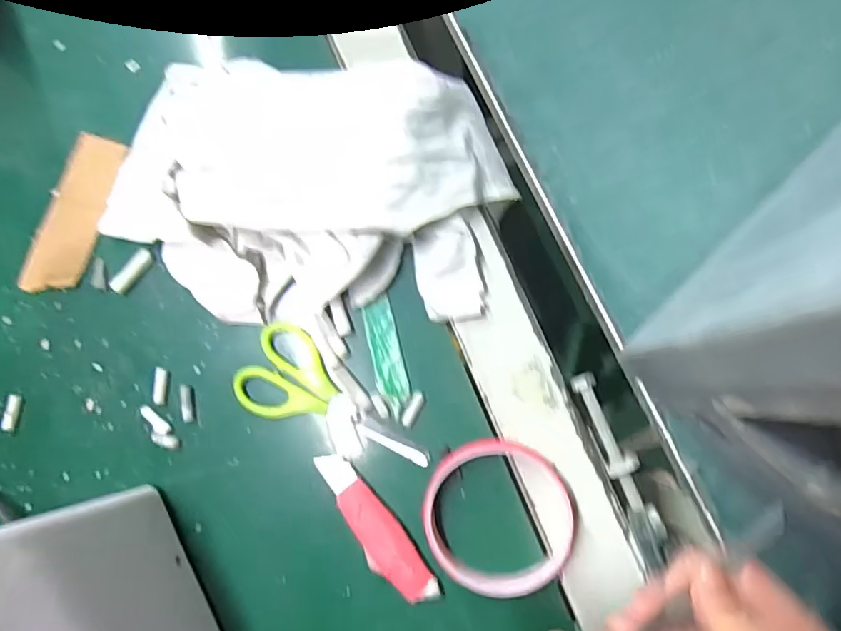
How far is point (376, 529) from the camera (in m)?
0.341
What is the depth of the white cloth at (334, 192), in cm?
34.7
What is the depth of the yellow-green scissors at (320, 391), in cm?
36.1
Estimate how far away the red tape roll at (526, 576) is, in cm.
33.7
